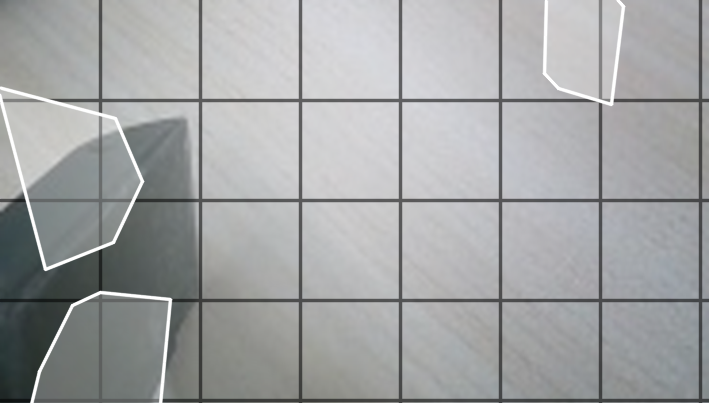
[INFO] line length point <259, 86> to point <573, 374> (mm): 57
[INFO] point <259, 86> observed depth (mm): 118
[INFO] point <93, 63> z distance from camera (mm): 122
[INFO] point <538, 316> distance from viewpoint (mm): 103
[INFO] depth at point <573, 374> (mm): 100
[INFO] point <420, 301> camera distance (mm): 105
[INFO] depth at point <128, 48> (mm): 123
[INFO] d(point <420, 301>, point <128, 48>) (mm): 57
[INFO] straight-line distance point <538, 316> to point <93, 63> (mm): 72
